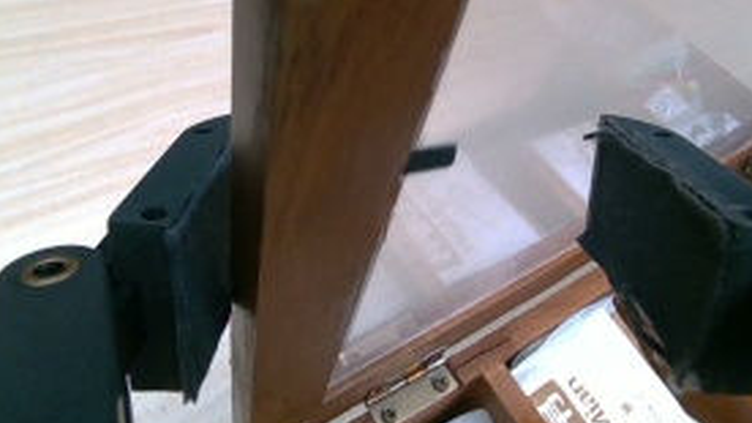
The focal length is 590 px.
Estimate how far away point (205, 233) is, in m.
0.074
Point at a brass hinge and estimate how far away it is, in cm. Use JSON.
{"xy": [420, 386], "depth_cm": 14.9}
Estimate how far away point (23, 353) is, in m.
0.053
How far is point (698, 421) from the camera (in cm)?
17.0
